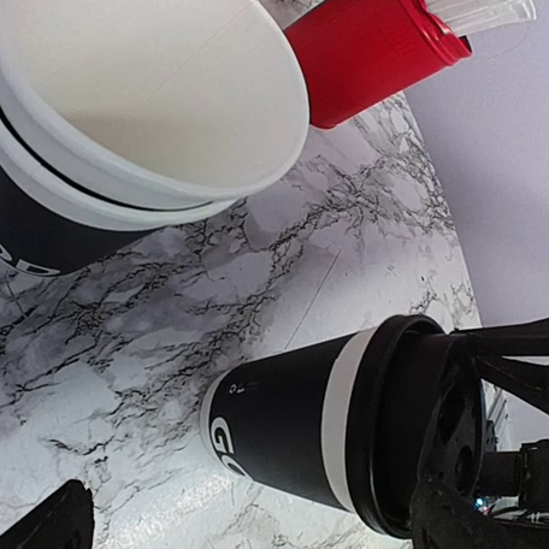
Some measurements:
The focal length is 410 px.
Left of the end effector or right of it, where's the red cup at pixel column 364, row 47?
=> Right.
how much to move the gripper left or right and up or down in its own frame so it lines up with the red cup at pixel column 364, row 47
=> Right by 3.4 in / up by 5.8 in.
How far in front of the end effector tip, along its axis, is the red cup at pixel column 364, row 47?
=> 10.0 in.
